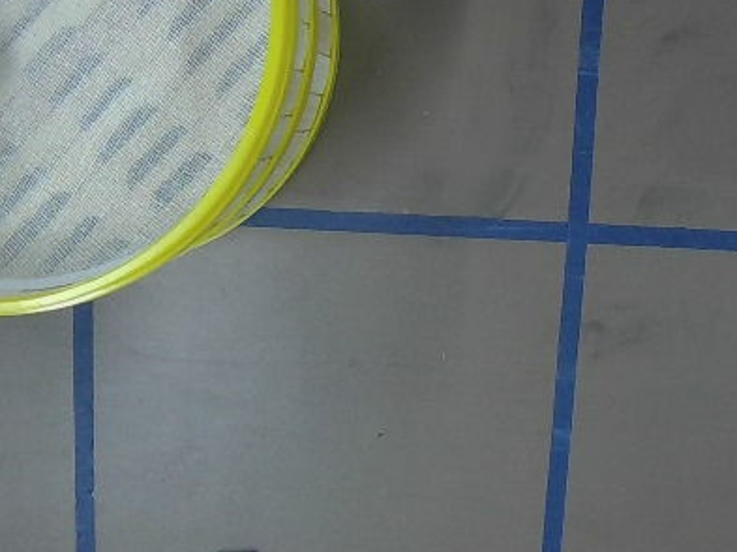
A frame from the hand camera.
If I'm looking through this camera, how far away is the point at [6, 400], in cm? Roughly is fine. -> 47 cm
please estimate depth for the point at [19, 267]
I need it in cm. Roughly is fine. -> 35 cm
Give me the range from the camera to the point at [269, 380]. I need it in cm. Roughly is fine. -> 45 cm
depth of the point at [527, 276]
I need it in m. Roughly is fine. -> 0.42 m
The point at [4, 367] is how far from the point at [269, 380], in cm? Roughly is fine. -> 13 cm
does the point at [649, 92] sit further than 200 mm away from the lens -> Yes
